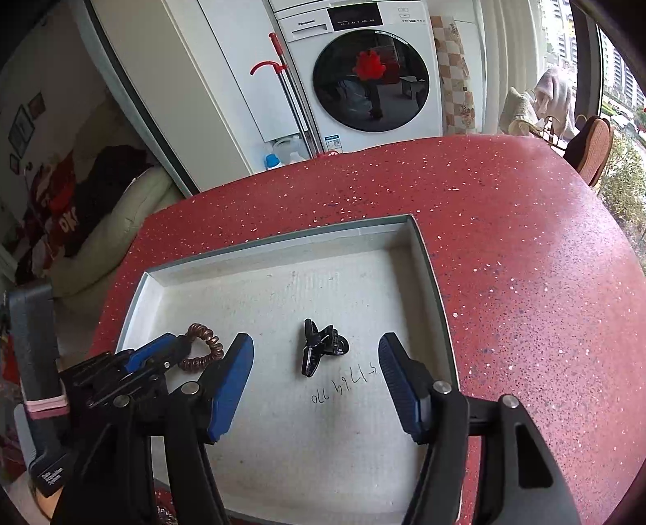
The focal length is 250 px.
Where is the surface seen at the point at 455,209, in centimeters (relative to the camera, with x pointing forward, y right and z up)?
(22.4, 13.3, 5.4)

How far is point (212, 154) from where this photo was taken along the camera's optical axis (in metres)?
0.83

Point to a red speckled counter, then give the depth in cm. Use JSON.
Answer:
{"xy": [525, 241], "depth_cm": 18.0}

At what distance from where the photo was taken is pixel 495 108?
0.72 metres

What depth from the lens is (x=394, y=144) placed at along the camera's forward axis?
324 millimetres

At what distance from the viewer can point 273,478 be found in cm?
12.0

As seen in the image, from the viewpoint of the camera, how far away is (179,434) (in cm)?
4.9

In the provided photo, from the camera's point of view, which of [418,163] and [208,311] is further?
[418,163]

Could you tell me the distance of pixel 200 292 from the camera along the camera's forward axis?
9.50 inches

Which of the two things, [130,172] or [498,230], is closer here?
[498,230]

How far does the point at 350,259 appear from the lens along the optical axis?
0.707ft

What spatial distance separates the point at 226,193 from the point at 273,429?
332 millimetres

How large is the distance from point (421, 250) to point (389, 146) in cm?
22.6

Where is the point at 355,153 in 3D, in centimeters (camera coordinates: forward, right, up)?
(33.2, 4.7, 15.5)

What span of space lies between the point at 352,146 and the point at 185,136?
2.433 ft

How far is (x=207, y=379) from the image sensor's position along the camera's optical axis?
0.08 meters

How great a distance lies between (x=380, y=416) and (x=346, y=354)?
0.05 m

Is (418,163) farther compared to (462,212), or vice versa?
(418,163)
